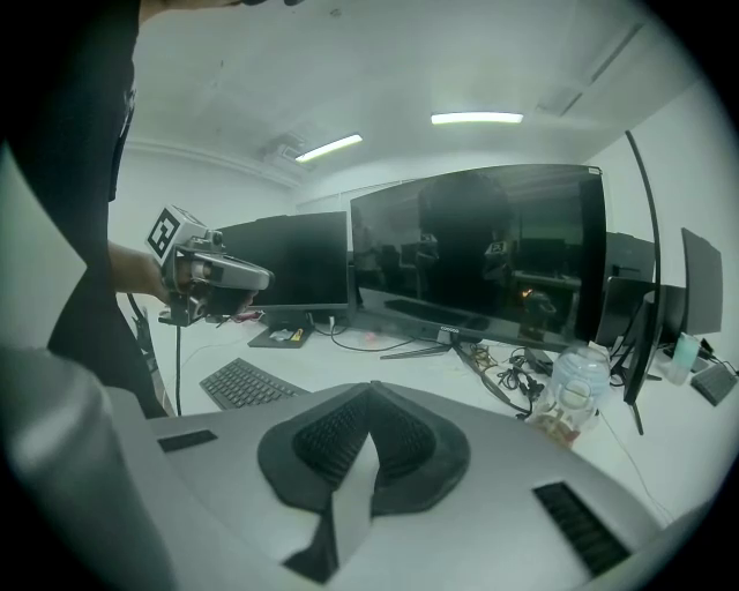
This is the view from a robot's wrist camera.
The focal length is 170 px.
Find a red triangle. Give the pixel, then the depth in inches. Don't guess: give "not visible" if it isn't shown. not visible
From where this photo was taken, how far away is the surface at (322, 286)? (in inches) 21.9in
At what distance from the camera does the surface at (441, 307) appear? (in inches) 15.8in
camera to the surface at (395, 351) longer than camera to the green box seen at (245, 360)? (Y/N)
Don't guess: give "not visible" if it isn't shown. not visible
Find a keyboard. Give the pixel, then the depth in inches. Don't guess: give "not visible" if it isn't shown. (247, 382), 12.8in
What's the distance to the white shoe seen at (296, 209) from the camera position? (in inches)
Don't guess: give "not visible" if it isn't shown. not visible
